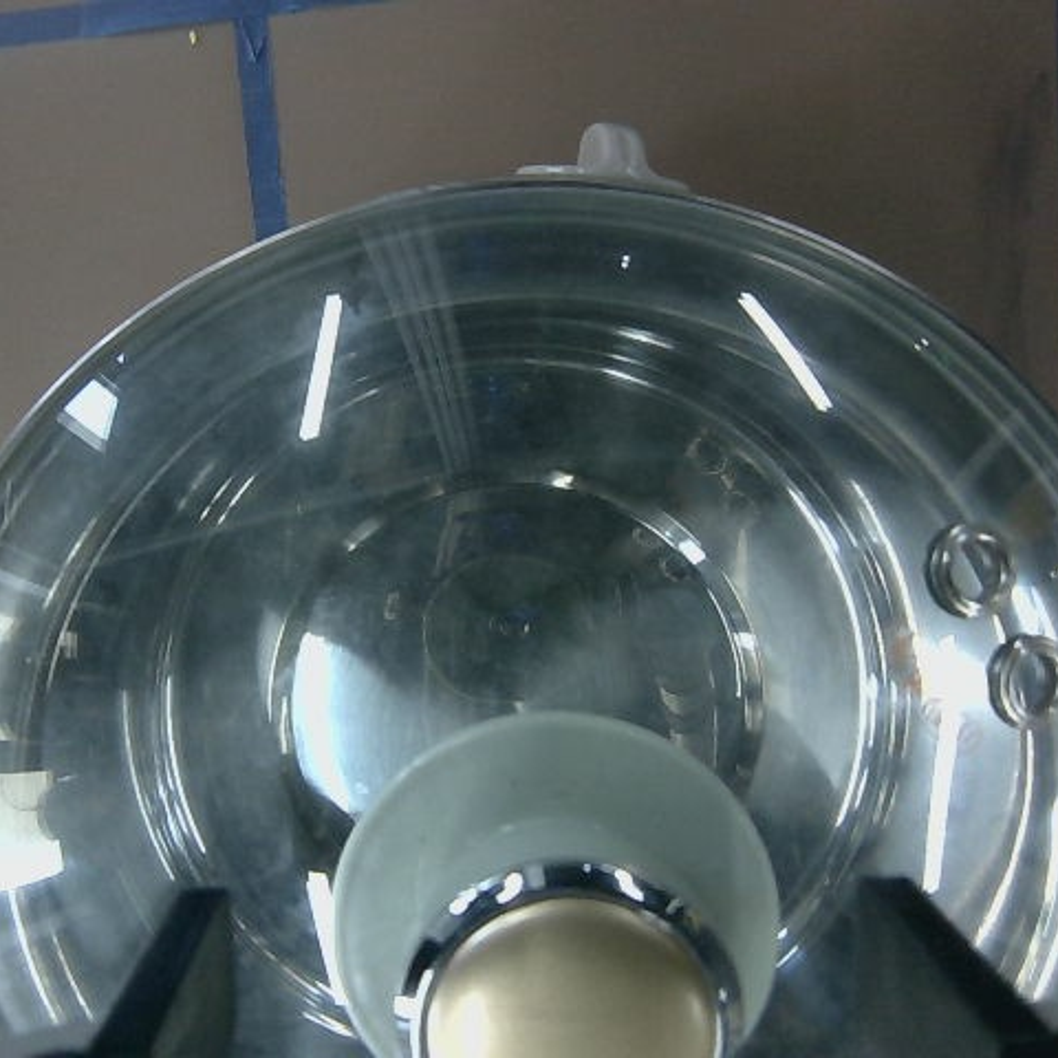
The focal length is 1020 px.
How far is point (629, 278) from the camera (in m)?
0.195
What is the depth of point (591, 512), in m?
0.270
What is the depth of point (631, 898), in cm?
13.1
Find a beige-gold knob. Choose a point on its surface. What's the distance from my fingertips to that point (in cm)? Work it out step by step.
Where the fingertips would meet: at (536, 905), depth ≈ 16.0 cm
Beige-gold knob: at (565, 975), depth ≈ 12.8 cm
Ahead = object depth - fingertip depth = 12.8 - 16.0 = -3.2 cm
Right of the fingertips ≈ 0.2 cm
Down from the fingertips ≈ -0.3 cm
Total distance = √(ahead² + right² + down²) = √((-3.2)² + 0.2² + (-0.3)²) = 3.2 cm
